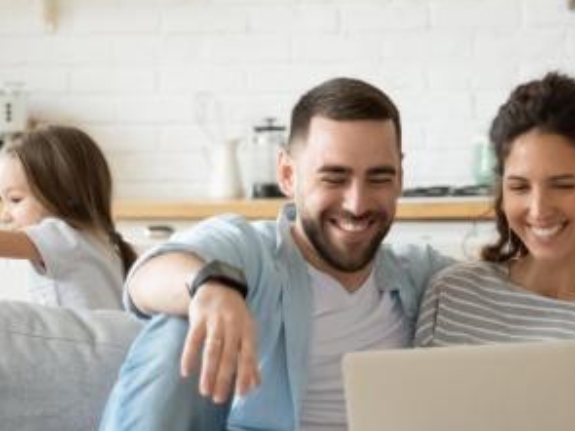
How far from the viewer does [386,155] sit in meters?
2.74

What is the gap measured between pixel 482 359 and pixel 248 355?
28 cm

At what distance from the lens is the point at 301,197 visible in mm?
2789

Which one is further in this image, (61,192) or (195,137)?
(195,137)

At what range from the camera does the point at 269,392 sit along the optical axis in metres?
2.71

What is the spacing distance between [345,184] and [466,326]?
269 mm

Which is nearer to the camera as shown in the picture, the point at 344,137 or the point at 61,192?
the point at 344,137

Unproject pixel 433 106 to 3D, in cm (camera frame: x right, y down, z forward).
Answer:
(43, -32, 593)

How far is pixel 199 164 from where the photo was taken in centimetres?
604

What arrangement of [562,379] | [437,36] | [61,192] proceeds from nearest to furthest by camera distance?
[562,379]
[61,192]
[437,36]

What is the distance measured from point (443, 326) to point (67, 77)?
11.2 feet

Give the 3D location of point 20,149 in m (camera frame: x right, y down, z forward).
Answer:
(-0.50, -0.12, 3.82)

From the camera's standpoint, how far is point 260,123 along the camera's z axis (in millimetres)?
5990

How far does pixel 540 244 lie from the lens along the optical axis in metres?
2.79

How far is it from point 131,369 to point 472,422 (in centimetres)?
49

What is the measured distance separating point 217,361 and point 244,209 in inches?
118

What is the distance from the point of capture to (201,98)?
19.7ft

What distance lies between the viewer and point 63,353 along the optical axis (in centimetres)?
295

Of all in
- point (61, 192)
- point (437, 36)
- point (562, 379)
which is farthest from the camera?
point (437, 36)

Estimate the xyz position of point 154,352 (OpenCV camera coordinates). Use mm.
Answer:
(-170, 175, 2603)

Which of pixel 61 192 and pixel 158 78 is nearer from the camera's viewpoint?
pixel 61 192

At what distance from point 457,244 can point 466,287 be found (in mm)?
2497

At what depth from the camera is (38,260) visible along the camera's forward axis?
372 cm
